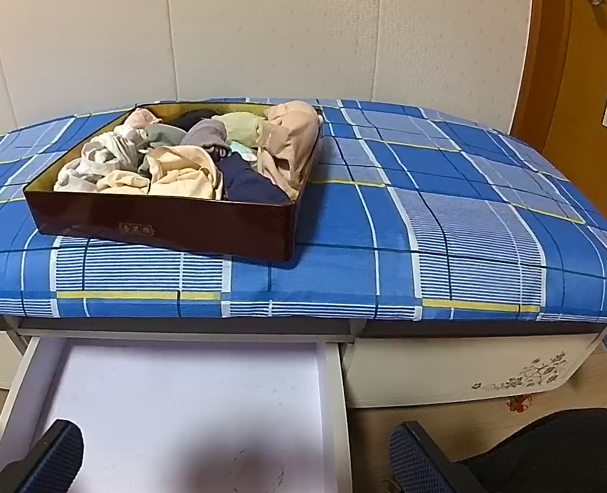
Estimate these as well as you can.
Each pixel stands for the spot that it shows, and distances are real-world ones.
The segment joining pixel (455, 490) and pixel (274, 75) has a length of 28.3 inches.
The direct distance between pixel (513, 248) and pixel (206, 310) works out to 12.7 inches.
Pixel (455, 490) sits 2.7 inches from the camera.
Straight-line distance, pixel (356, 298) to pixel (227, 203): 5.3 inches.
